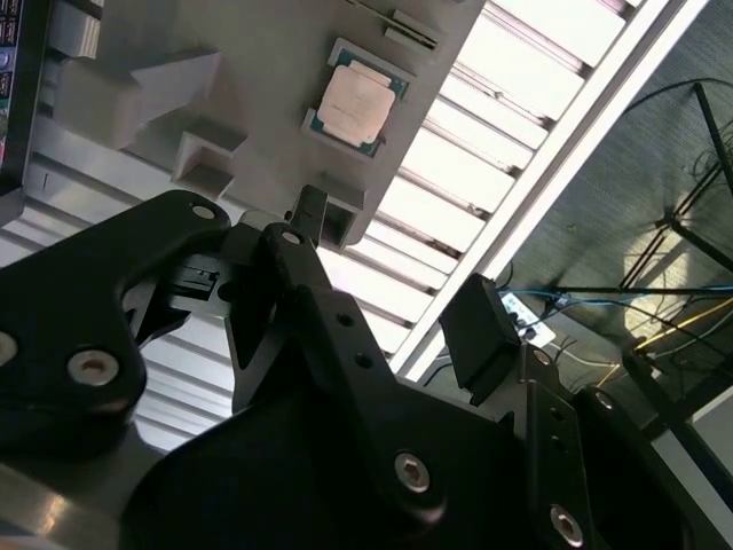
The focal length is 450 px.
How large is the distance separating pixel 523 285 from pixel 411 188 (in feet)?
3.566

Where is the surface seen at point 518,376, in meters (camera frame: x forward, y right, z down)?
(0.108, 0.037, 0.025)

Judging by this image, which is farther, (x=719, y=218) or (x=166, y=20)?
(x=719, y=218)

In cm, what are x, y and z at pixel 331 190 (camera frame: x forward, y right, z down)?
(31.4, -2.3, -5.7)

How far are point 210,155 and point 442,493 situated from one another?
12.44 inches

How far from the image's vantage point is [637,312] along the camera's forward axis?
1374 millimetres

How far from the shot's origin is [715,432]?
3.694 ft

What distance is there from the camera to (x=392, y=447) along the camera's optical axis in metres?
0.064

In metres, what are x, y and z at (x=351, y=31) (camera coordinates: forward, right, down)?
(0.290, -0.009, -0.155)

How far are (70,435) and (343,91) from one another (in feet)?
0.910

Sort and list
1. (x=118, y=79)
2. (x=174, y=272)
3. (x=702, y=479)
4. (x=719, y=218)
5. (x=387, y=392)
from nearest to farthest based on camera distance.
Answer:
(x=387, y=392), (x=174, y=272), (x=118, y=79), (x=719, y=218), (x=702, y=479)

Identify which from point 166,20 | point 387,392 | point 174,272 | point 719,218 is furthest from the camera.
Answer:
point 719,218

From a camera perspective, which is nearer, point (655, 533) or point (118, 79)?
point (655, 533)

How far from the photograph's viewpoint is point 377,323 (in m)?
0.408

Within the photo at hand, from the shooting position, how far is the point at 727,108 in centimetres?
109.8

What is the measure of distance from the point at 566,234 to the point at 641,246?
22.9 cm

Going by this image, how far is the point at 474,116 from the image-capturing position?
321mm

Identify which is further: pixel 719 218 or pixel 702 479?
pixel 702 479

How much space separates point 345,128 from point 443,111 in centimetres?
7.2

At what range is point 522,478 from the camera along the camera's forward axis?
7.5 cm

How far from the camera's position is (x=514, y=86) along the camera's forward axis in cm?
31.1

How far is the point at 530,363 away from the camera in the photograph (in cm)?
11.2

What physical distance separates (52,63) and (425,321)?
34.2 cm
